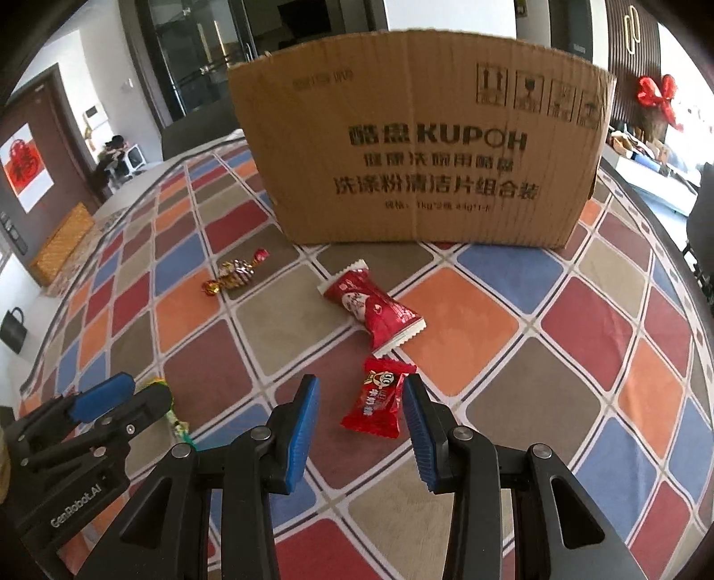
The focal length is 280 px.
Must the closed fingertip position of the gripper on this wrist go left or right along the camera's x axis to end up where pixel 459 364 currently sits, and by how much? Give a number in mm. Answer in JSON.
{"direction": "right", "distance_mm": 54}

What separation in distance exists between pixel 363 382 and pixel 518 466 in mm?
95

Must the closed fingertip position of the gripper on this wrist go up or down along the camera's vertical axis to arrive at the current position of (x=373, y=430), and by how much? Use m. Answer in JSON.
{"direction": "down", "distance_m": 0.020}

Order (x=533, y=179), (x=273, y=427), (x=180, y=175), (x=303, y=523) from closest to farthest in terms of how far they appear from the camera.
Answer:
(x=273, y=427) < (x=303, y=523) < (x=533, y=179) < (x=180, y=175)

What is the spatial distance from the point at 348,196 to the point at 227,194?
24.3cm

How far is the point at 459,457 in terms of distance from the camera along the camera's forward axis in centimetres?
7.0

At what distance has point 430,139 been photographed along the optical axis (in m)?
0.130

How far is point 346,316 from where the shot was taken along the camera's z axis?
174 mm

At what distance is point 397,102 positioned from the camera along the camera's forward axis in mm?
114

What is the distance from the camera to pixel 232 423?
0.461ft

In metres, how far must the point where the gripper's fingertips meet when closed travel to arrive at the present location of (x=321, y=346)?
0.045

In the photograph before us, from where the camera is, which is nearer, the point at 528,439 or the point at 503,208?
the point at 528,439

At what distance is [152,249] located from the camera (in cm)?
28.3

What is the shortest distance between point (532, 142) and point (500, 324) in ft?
0.372

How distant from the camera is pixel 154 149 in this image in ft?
4.359

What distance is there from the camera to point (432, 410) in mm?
90

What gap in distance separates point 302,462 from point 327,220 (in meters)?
0.161

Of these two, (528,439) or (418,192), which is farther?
(418,192)

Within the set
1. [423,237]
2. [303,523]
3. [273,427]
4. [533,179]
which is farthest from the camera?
[423,237]

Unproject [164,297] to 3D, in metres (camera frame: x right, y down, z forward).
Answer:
(-0.190, -0.010, 0.218)

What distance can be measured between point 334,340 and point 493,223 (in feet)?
0.442

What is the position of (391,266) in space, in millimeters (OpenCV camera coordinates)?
(22, -29, 194)

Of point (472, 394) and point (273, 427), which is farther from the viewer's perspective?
point (472, 394)

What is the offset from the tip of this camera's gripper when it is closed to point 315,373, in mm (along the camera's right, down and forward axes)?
(-27, 1, 25)

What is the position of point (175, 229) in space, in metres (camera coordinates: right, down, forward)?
(-0.248, -0.103, 0.296)

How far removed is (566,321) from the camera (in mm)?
145

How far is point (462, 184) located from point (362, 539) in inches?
8.06
